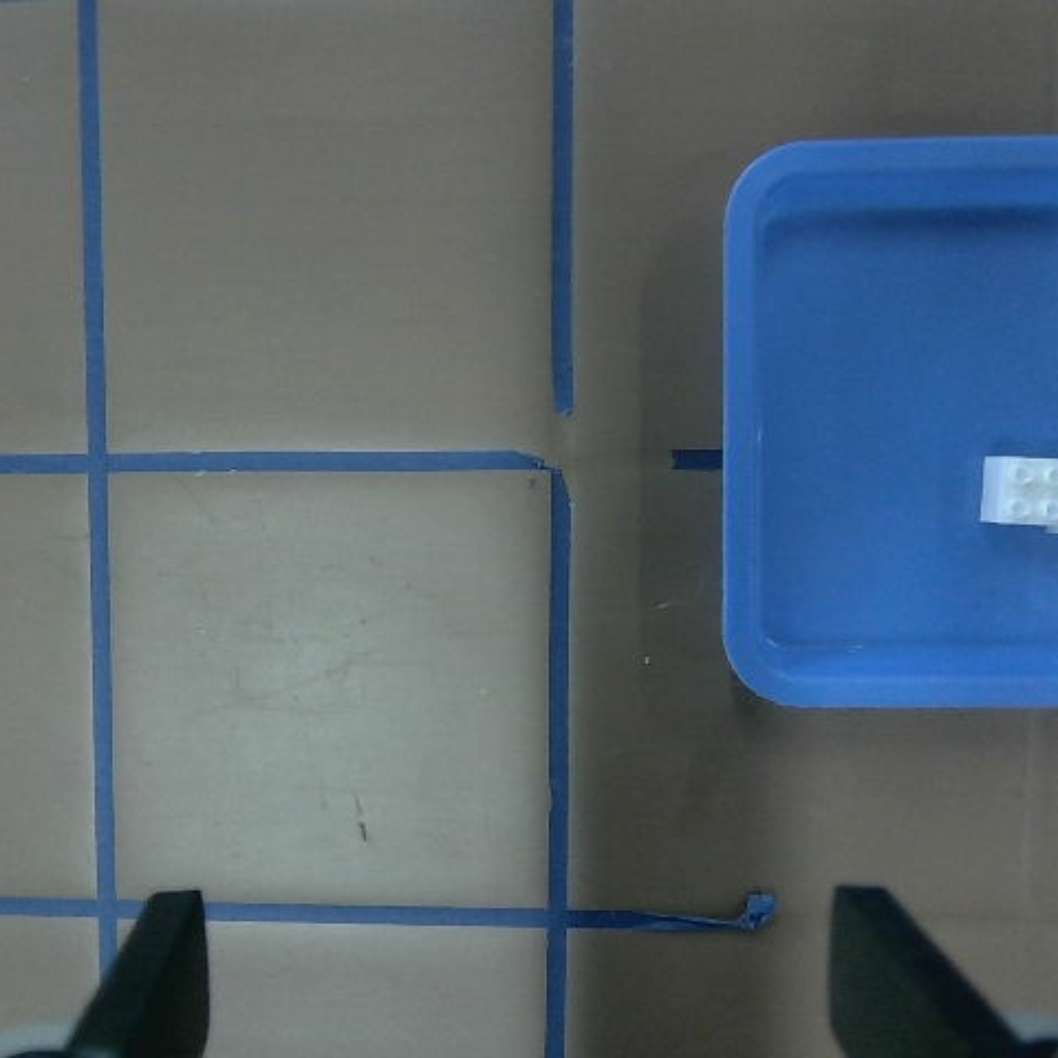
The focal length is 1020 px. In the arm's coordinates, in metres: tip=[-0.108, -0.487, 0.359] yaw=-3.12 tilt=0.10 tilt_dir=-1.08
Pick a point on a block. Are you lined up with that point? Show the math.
Block: at (1023, 490)
Where the gripper would land: (508, 627)
Gap right in the image ≈ 0.248 m
Gap up in the image ≈ 0.067 m
Image right, in the arm's axes = (cos(yaw), sin(yaw)) = (cos(-3.12), sin(-3.12)) = (-1.000, -0.022)
Image up, in the arm's axes = (-sin(yaw), cos(yaw)) = (0.022, -1.000)
Move = gap right · image right + gap up · image up = 0.248 · (-1.000, -0.022) + 0.067 · (0.022, -1.000) = (-0.247, -0.072) m
New position = tip + move = (-0.108, -0.487) + (-0.247, -0.072) = (-0.355, -0.559) m
Distance to move = √((-0.247)² + (-0.072)²) = 0.257 m
Lined up (within 0.02 m)? 0.257 ≥ 0.02, so no
